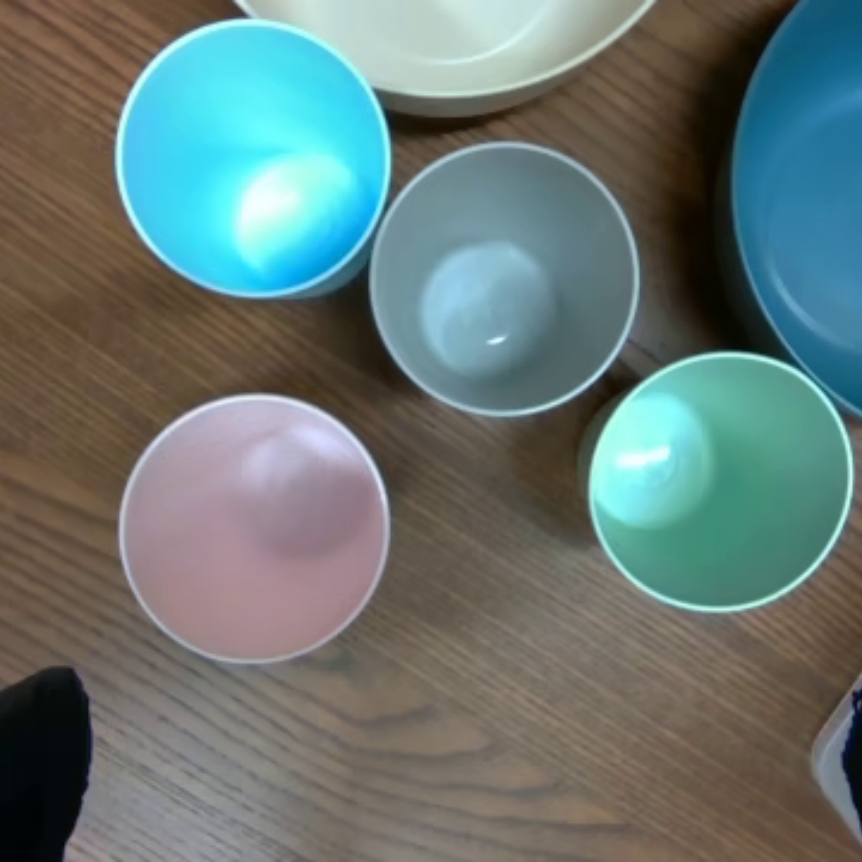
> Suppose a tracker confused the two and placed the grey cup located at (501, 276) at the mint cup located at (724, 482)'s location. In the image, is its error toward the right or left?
right
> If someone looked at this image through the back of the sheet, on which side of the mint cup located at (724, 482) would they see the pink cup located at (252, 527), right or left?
right
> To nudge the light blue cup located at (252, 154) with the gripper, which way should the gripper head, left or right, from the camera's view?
left
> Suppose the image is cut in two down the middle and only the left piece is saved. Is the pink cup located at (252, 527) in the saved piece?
yes
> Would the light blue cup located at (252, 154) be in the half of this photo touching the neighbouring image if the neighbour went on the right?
no
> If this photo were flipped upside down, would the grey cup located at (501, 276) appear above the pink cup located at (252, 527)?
no
